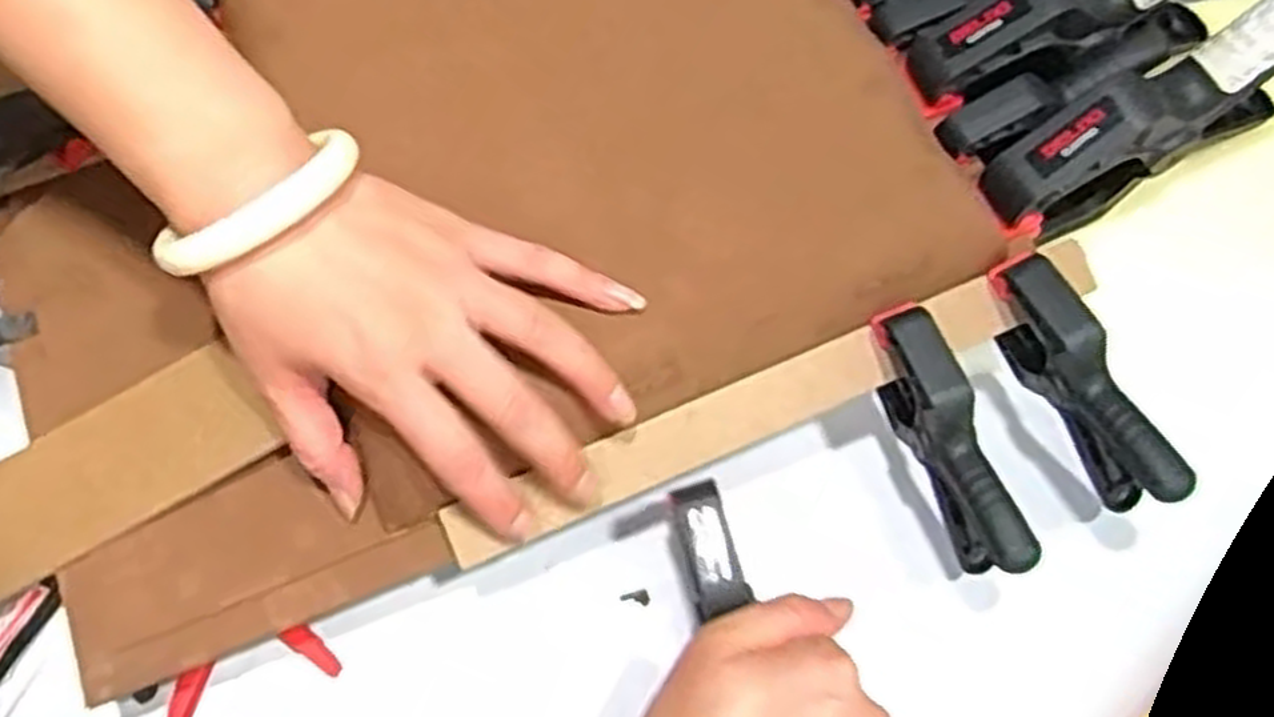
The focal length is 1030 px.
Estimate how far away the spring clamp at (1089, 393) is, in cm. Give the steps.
Opposite edges: (1017, 261), (1170, 503)
True size ≈ 12.2 cm
Size in the image = sqrt((1170 - 1017)^2 + (503 - 261)^2) = 286 px
Depth = focal length * true size / size in the image = 1030 * 12.2 / 286 = 43.9 cm
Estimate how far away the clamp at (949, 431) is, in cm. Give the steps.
Opposite edges: (887, 316), (1015, 573)
True size ≈ 11.9 cm
Size in the image = sqrt((1015 - 887)^2 + (573 - 316)^2) = 287 px
Depth = focal length * true size / size in the image = 1030 * 11.9 / 287 = 42.7 cm
